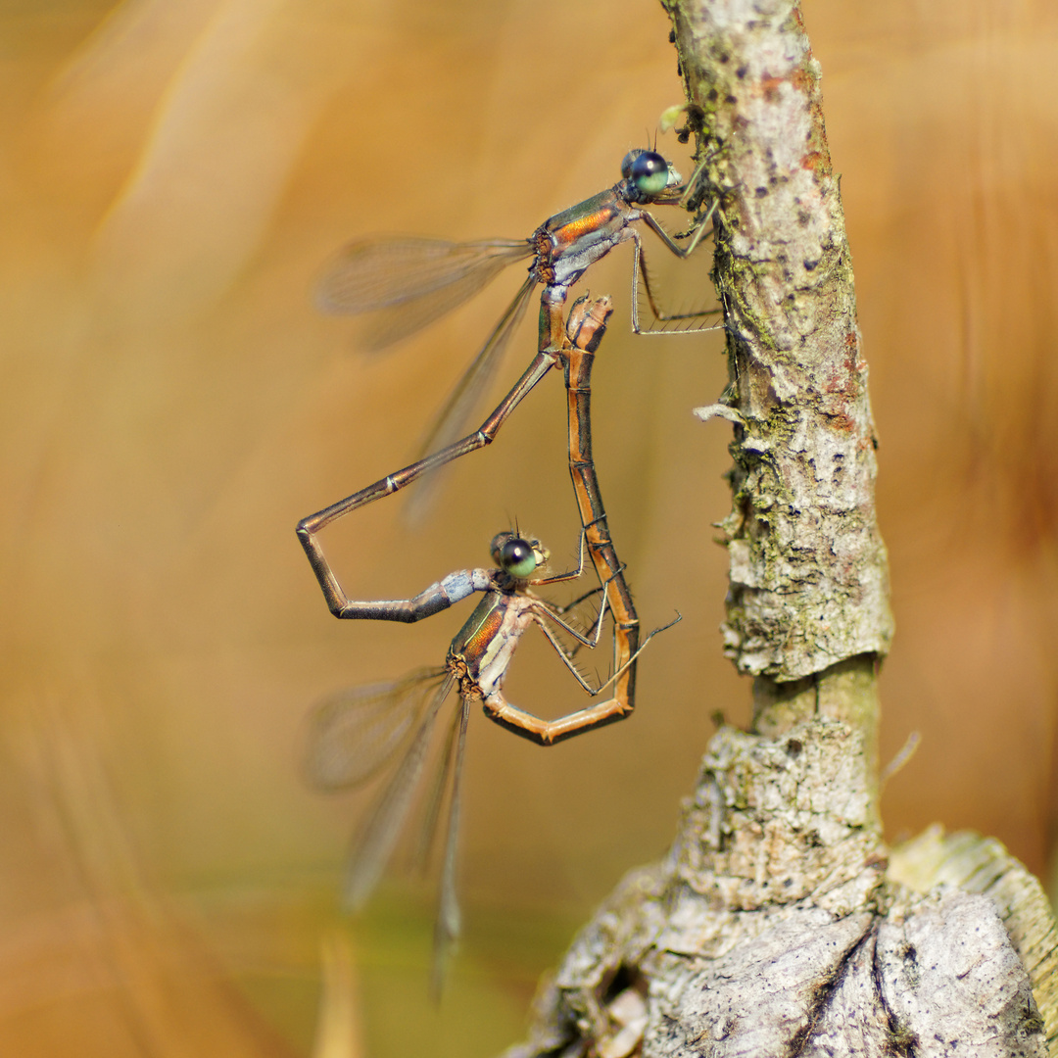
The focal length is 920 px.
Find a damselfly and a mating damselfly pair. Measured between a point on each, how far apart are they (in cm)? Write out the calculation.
Damselfly: pixel (421, 700), depth: about 6.7 cm
Mating damselfly pair: pixel (519, 556), depth: about 5.8 cm
Gap across the image: about 1.3 cm
Depth gap = 6.7 - 5.8 = 0.9 cm
Distance = sqrt(gap across the image^2 + depth gap^2) = sqrt(1.3^2 + 0.9^2) = 1.6 cm
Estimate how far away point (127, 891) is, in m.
0.088
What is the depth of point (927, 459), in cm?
7.5
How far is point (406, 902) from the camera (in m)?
0.090
